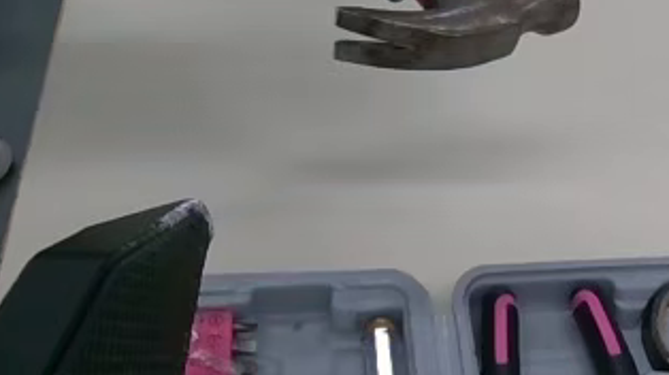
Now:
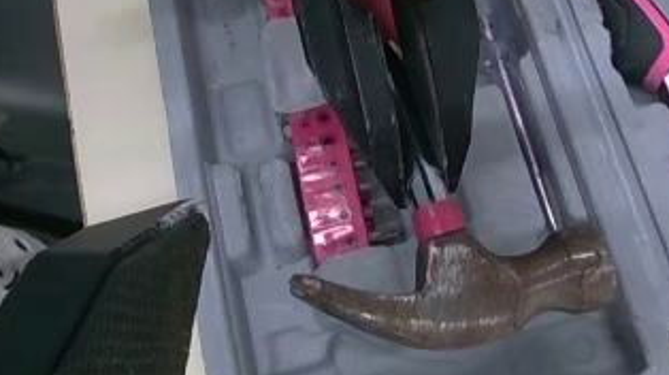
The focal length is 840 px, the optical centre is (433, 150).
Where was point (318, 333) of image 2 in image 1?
out of view
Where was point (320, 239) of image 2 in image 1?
out of view
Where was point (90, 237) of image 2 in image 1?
on the gripper
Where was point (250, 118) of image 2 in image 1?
out of view
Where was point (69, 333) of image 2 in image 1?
on the gripper
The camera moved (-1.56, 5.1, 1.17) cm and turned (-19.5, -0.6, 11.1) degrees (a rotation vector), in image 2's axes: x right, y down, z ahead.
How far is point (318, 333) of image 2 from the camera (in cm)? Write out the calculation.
Match in image 1: out of view, so can't triangulate
Depth by eye ≈ 22.8 cm
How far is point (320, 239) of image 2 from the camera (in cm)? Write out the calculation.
Match in image 1: out of view, so can't triangulate
Depth by eye ≈ 23.2 cm
